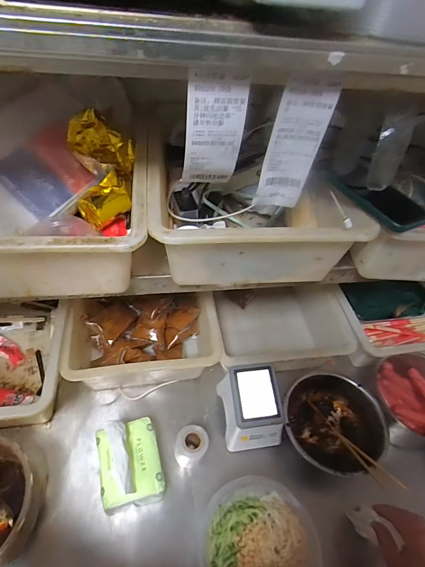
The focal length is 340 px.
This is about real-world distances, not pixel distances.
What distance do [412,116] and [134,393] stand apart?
0.613 meters

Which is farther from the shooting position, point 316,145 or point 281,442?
point 281,442

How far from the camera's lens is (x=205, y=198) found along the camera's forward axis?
0.518m

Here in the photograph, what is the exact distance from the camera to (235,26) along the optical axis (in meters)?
0.260

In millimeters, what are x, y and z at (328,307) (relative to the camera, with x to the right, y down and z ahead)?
(257, 53, 746)

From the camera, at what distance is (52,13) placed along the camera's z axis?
23.7 cm

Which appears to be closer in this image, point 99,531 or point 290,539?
point 290,539

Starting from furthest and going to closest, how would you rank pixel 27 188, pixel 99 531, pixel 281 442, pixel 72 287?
1. pixel 281 442
2. pixel 99 531
3. pixel 27 188
4. pixel 72 287

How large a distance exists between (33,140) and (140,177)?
0.566 ft

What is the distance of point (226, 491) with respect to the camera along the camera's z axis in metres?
0.528

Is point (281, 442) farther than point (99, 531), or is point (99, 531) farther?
point (281, 442)

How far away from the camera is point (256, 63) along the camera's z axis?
28.2 centimetres

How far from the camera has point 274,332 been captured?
0.797m

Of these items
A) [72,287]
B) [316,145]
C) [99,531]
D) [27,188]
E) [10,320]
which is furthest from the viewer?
[10,320]

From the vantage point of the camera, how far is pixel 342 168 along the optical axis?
0.439 meters

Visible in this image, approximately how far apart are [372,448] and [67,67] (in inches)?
28.80

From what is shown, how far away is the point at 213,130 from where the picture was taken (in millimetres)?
323

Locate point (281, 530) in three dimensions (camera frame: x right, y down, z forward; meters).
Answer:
(0.099, 0.353, 0.483)

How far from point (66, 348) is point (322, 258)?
441mm

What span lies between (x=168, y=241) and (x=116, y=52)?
0.173 meters

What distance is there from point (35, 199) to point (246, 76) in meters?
0.337

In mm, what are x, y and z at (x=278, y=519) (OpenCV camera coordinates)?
(96, 344, 493)

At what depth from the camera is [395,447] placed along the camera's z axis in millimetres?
641
